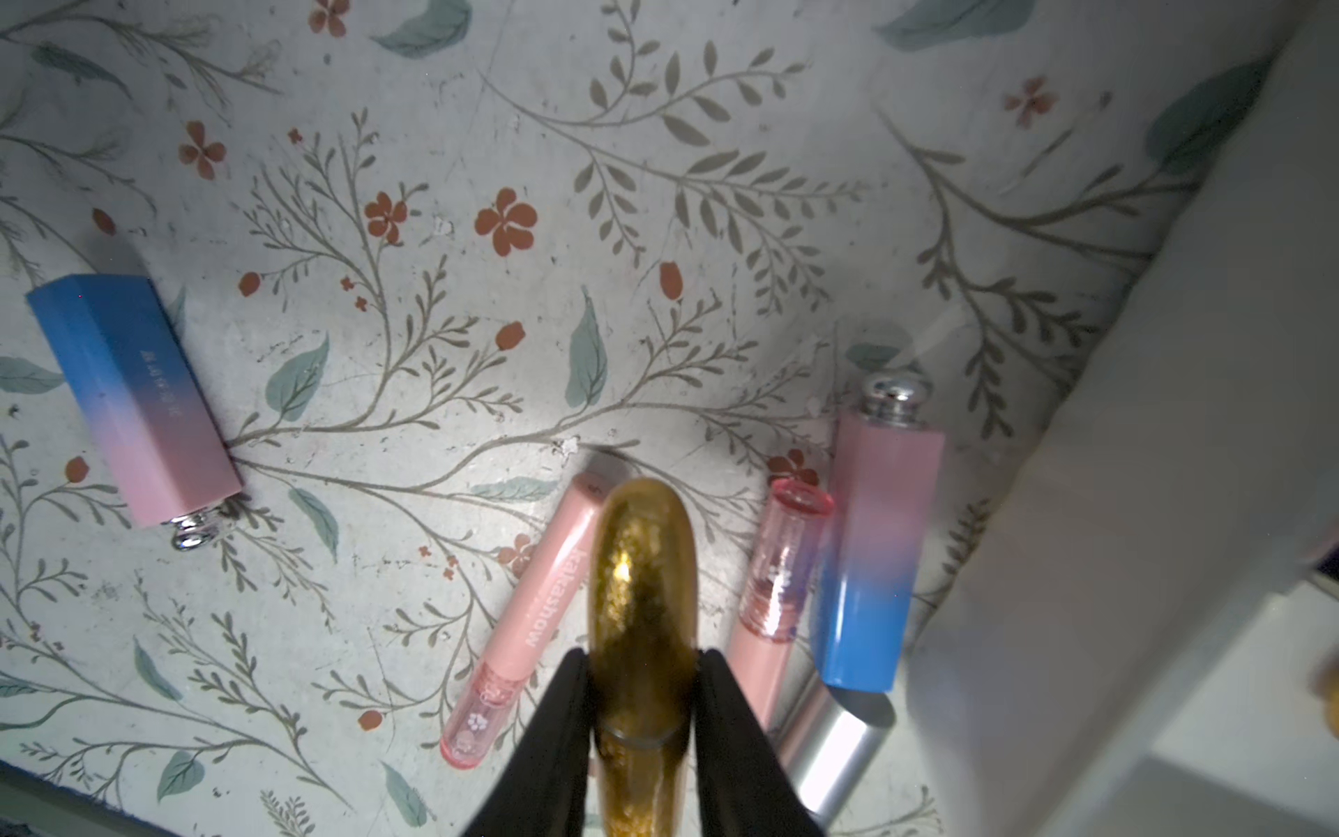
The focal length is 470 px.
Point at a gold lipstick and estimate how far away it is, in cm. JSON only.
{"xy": [644, 556], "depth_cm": 7.6}
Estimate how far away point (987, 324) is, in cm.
12.3
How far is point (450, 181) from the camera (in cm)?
13.0
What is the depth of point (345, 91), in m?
0.128
